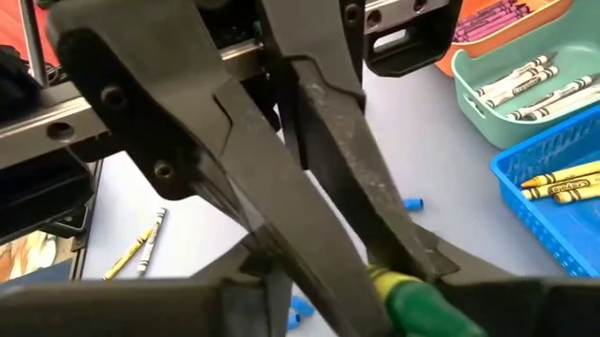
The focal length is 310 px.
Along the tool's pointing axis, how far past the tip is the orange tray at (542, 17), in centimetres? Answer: Looks like 21.4 cm.
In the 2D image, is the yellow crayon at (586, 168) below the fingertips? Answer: No.
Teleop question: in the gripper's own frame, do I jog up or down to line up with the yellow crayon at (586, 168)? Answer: You'd move down.
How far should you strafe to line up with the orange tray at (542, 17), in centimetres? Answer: Close to 21.4 cm right.
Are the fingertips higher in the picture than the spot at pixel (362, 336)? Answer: Yes.
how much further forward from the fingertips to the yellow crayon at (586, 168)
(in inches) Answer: Around 5.1 in forward.
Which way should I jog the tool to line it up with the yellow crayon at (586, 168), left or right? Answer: I'd say right.
